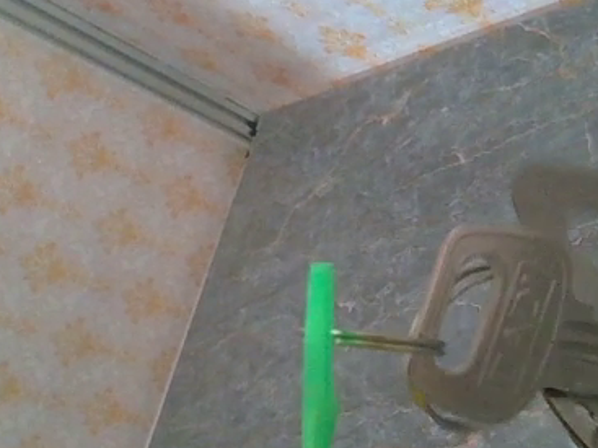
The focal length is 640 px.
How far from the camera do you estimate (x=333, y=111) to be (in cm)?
63.3

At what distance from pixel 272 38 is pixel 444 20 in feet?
0.627

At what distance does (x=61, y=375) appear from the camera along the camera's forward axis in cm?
75.0

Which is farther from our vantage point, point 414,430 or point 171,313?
point 171,313

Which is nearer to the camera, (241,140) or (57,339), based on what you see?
(57,339)

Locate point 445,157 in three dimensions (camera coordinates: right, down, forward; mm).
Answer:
(105, -47, 456)

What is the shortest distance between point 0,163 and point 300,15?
38.3 cm

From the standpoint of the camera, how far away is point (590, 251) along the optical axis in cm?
32.5

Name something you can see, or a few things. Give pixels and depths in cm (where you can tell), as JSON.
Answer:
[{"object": "thin wire keyring", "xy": [378, 342]}, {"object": "flat green tag", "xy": [320, 398], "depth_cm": 5.9}, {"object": "silvery key", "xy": [497, 320]}]

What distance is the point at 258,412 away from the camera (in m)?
0.535

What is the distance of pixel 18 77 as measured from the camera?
731 millimetres

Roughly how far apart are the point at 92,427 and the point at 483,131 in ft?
1.934

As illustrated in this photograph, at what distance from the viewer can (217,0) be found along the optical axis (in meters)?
0.597

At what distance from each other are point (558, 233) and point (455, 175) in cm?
10.9

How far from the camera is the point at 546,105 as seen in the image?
0.393m

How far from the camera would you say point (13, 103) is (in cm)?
72.9

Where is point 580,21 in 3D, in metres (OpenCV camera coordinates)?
(0.176, -0.126, 0.395)

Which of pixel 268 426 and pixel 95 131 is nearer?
pixel 268 426
